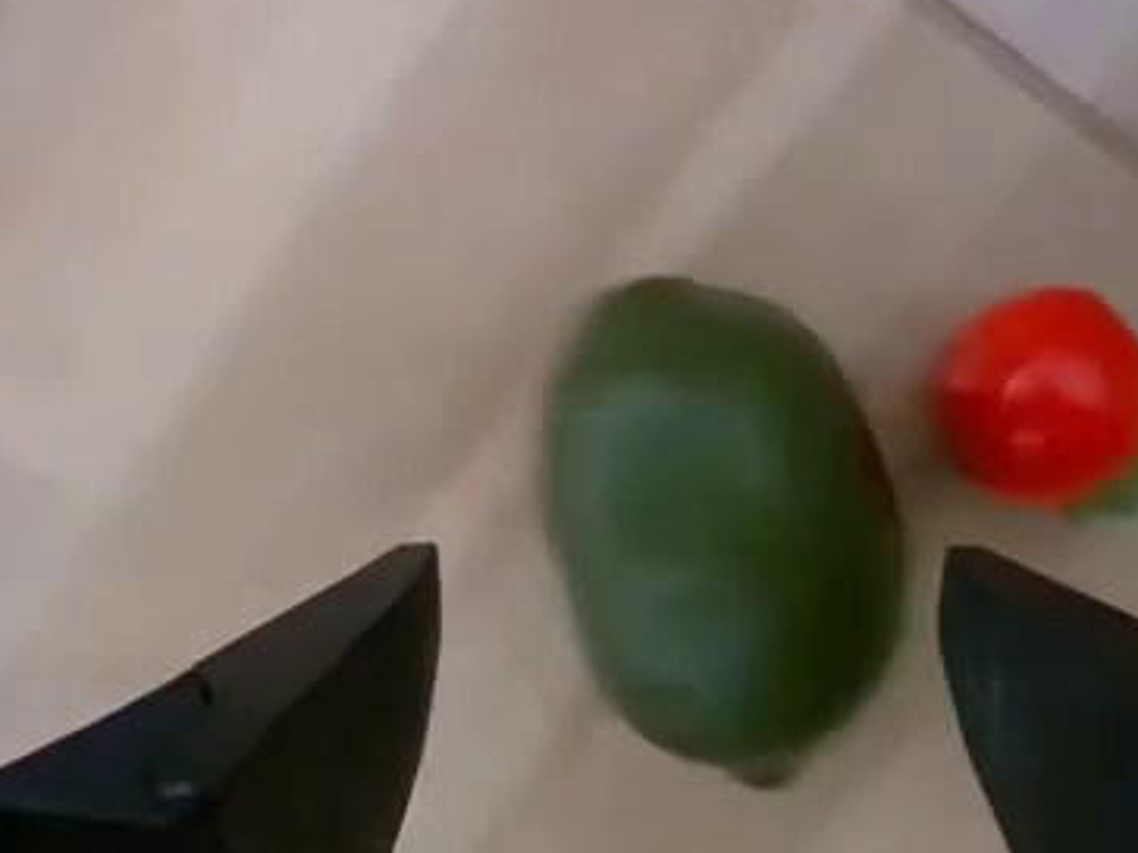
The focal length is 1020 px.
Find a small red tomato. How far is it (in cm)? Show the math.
Position in the image: (1042, 393)
Opposite edges: (1001, 302), (1094, 490)
Size in the image = √((1094 − 1001)² + (490 − 302)²) = 210 px
Physical size ≈ 3.1 cm
Depth = focal length × physical size ÷ size in the image = 1020 × 3.1 ÷ 210 = 15.1 cm
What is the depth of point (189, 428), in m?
0.181
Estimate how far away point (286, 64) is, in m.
0.172
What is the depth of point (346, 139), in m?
0.173
